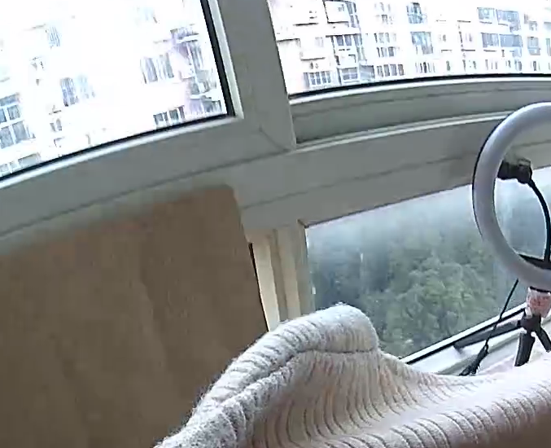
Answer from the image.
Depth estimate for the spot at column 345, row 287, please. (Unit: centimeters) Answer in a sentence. Looking through the camera, the spot at column 345, row 287 is about 77.1 cm away.
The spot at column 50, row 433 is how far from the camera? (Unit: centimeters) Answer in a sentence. Relative to the camera, the spot at column 50, row 433 sits at a depth of 45.4 cm.
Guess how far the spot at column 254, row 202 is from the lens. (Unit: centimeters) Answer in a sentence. The spot at column 254, row 202 is at a depth of 57.9 cm.
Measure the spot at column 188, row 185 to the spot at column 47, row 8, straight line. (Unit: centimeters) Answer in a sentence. Between the spot at column 188, row 185 and the spot at column 47, row 8, the distance is 25.4 cm.
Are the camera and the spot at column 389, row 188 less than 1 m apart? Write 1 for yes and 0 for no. 1
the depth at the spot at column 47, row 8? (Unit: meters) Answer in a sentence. The range from the camera to the spot at column 47, row 8 is 0.469 m.
